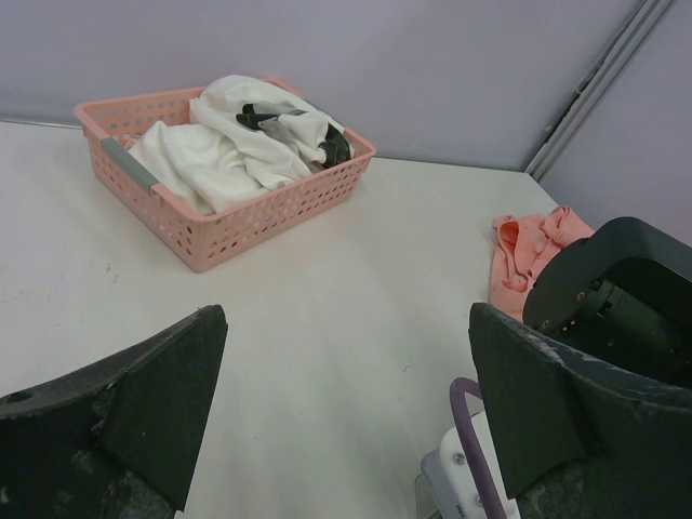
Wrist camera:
Question: Please report the distance between the lens and the pink slatted basket located at (233, 222). Measure in inches.
Answer: 16.4

Question: whether the salmon cloth located at (531, 254) is farther from the viewer than the spot at pixel (344, 438)
Yes or no?
Answer: yes

Question: what's the real distance the pink slatted basket located at (233, 222) to the spot at pixel (292, 98)
Measure in inches.
Answer: 8.5

Question: How far does the spot at pixel (409, 300) lie from the point of view of this shot? Measure in inches.
Answer: 19.9

Question: What's the camera depth reading for the spot at pixel (25, 328)? Measure in inches.
Answer: 13.3

Question: Compare the depth of the spot at pixel (664, 298) and the spot at pixel (134, 210). Which is farther?
Answer: spot at pixel (134, 210)

Question: What depth does the camera see the spot at pixel (208, 182) at? Measure in inches.
Answer: 17.1

Question: Need depth of the spot at pixel (292, 98) from the camera. Measure in inches.
Answer: 21.4

